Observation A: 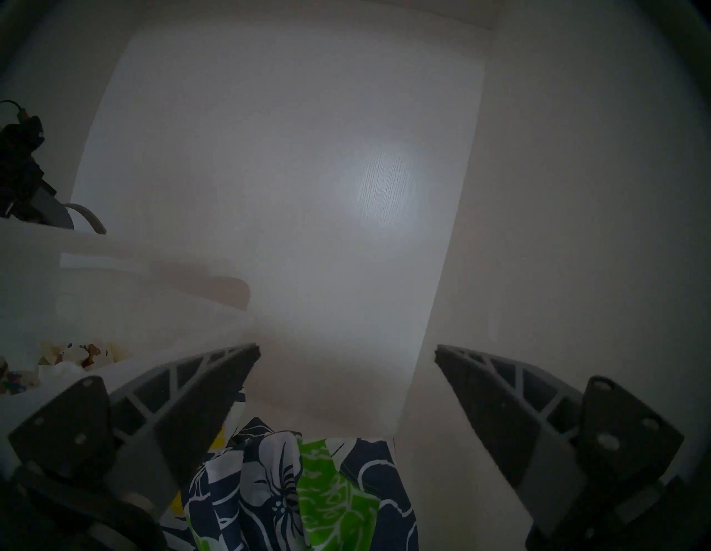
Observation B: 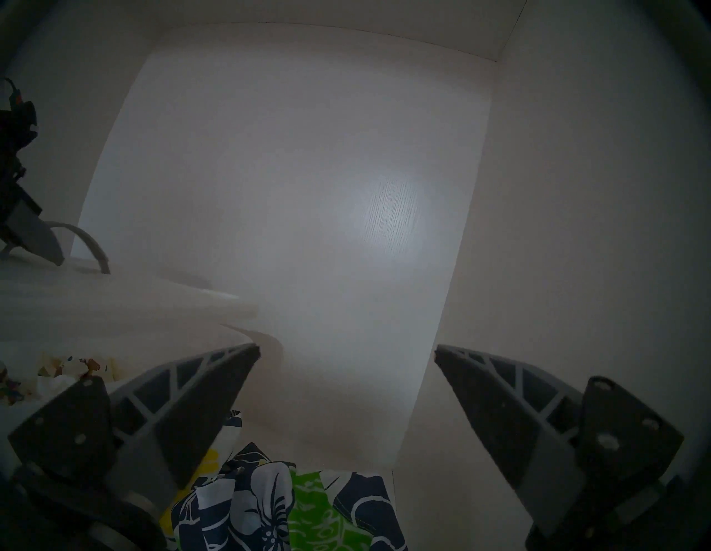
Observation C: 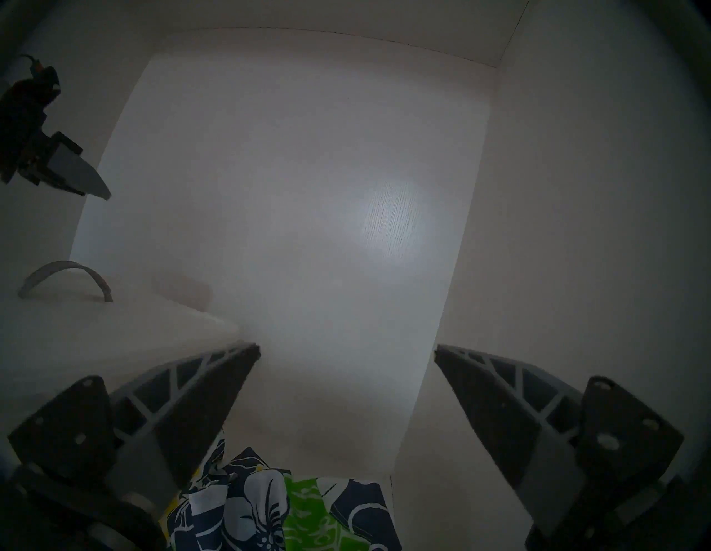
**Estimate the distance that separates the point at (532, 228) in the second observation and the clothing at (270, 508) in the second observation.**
36.5 cm

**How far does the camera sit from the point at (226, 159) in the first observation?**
54.2 cm

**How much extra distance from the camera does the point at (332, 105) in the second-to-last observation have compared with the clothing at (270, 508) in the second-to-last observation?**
38.1 cm

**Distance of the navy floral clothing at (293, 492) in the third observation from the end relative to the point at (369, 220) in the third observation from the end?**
44.4 cm

